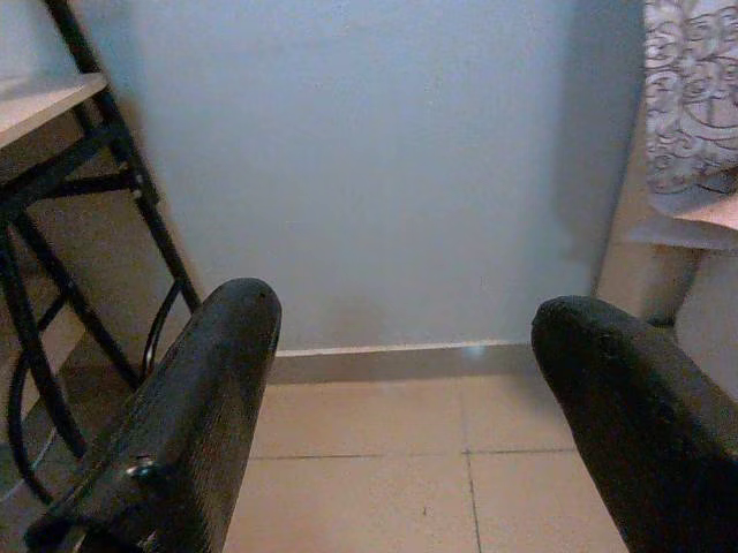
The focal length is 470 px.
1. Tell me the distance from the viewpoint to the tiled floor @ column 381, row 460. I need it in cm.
86.8
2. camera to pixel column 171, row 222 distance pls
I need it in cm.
81.2
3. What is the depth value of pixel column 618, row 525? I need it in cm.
7.5
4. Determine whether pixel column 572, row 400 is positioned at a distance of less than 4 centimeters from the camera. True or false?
False
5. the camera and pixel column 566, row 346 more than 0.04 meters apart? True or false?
True
